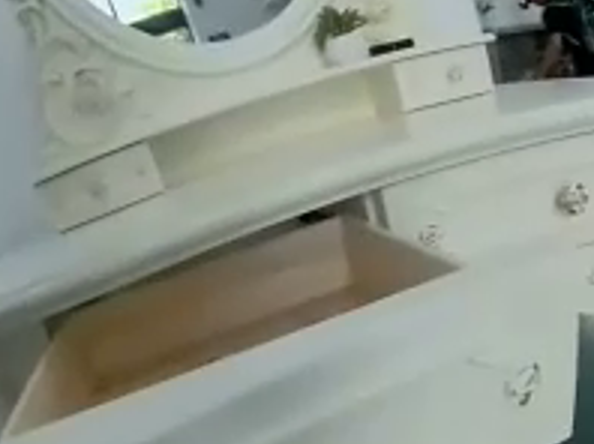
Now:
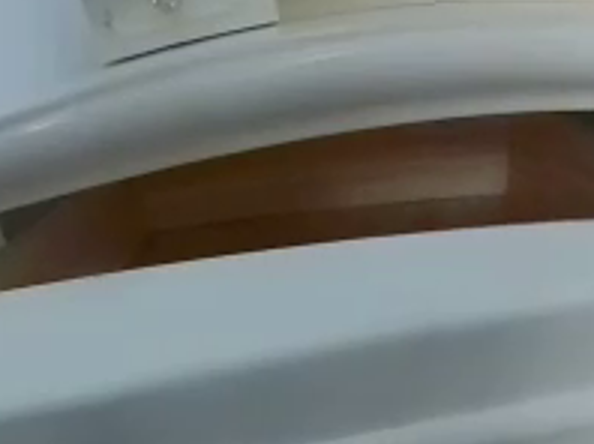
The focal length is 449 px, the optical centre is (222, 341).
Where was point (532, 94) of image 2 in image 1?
[281, 211]
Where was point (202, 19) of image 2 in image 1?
[119, 197]
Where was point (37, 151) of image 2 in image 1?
[92, 274]
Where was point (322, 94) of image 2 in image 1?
[201, 233]
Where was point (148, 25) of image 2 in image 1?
[86, 205]
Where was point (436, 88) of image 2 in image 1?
[242, 220]
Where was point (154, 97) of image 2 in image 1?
[139, 246]
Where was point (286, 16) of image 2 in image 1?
[169, 184]
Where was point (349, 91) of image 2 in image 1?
[211, 230]
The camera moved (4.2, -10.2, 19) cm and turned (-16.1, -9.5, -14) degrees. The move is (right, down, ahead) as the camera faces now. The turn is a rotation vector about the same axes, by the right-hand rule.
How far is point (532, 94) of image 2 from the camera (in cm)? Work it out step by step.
In image 1: (281, 211)
Lens distortion: too large to triangulate
Estimated depth ≈ 11.8 cm
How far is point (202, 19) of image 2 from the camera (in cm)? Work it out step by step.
In image 1: (119, 197)
Lens distortion: too large to triangulate
Estimated depth ≈ 34.5 cm
